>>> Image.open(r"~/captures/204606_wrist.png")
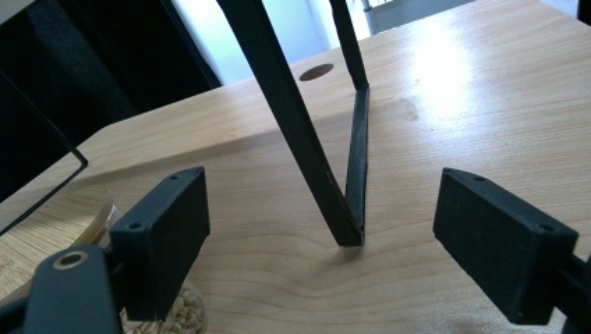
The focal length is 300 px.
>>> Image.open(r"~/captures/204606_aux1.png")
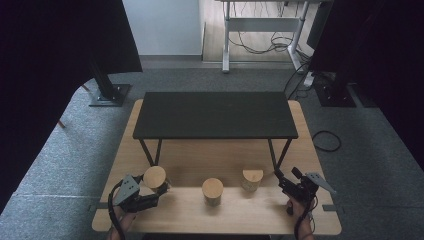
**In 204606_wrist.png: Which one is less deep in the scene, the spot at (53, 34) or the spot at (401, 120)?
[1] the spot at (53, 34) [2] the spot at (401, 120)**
2

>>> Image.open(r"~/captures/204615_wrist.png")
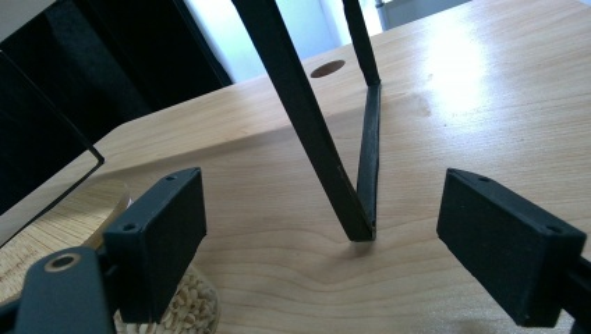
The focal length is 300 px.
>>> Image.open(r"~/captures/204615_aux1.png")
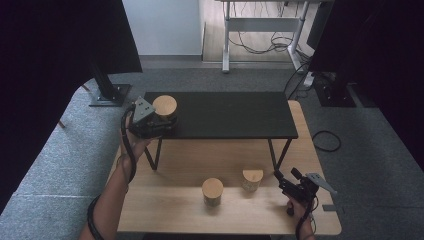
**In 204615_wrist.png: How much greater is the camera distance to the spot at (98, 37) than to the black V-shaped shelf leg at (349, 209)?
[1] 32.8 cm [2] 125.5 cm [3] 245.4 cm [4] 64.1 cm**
2

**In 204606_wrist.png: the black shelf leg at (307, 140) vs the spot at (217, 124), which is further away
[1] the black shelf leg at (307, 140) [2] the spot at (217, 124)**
2

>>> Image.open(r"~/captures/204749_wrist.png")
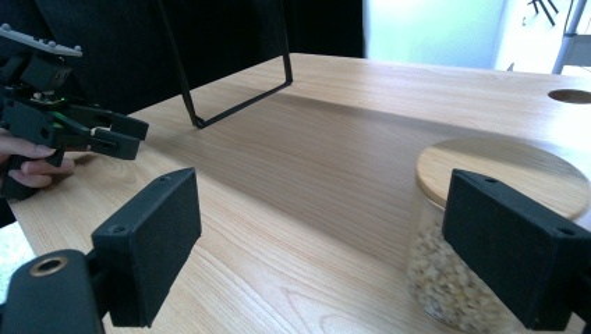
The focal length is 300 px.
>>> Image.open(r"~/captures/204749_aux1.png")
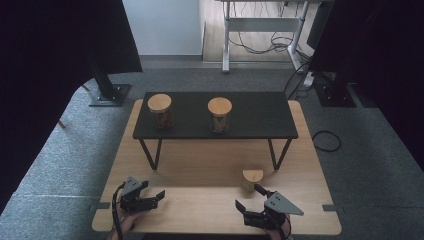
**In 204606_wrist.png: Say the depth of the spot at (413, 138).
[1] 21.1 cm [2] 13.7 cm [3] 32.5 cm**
1

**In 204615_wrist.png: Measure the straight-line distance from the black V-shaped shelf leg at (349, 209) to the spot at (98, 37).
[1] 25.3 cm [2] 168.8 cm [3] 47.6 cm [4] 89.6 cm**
2

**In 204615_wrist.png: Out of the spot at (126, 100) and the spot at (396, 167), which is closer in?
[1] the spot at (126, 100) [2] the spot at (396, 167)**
2

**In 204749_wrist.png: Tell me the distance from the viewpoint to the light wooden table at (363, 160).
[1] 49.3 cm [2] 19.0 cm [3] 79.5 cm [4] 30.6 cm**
4

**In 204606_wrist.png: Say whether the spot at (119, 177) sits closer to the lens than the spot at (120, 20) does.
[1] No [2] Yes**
2

